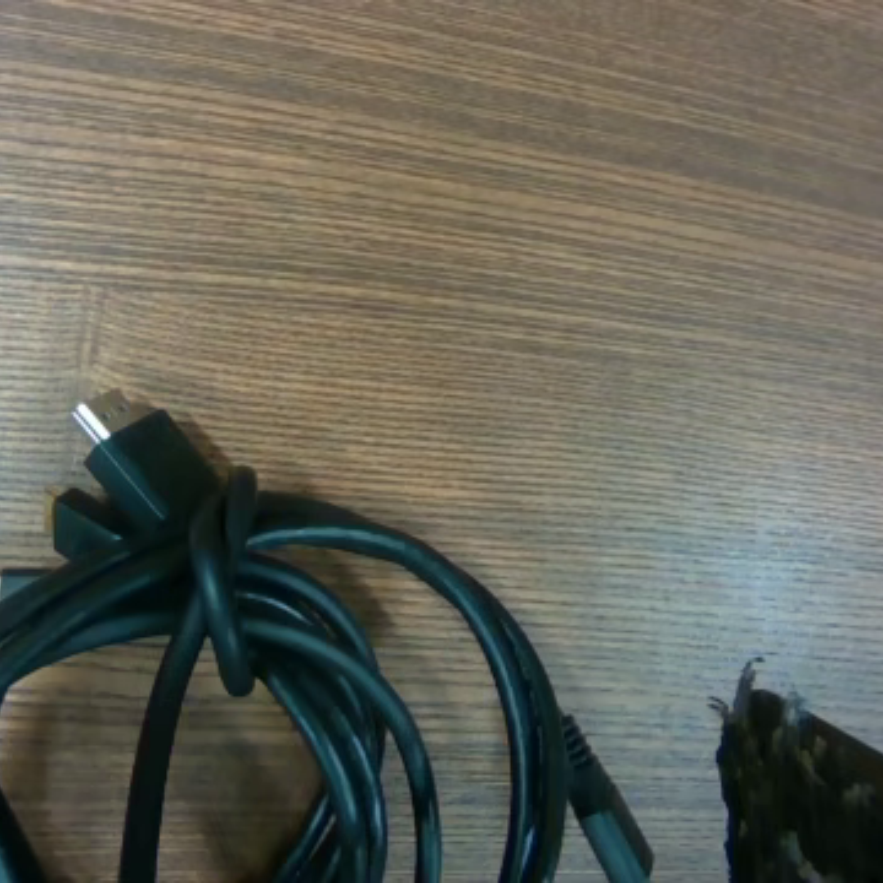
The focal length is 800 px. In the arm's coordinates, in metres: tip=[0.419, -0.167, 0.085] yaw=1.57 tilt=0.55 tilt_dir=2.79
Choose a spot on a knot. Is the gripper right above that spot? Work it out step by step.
Knot: pixel (221, 526)
Going straight down, the gripper lands at: (297, 634)
Offset right in the image ≈ -0.015 m
Offset up in the image ≈ 0.021 m
Image right, in the arm's axes = (cos(yaw), sin(yaw)) = (cos(1.57), sin(1.57)) = (0.001, 1.000)
Image up, in the arm's axes = (-sin(yaw), cos(yaw)) = (-1.000, 0.001)
Move = offset right × image right + offset up × image up = -0.015 × (0.001, 1.000) + 0.021 × (-1.000, 0.001) = (-0.021, -0.015) m
New position = tip + move = (0.419, -0.167) + (-0.021, -0.015) = (0.398, -0.182) m
Distance to move = √((-0.021)² + (-0.015)²) = 0.026 m
Lined up (within 0.02 m)? 0.026 ≥ 0.02, so no
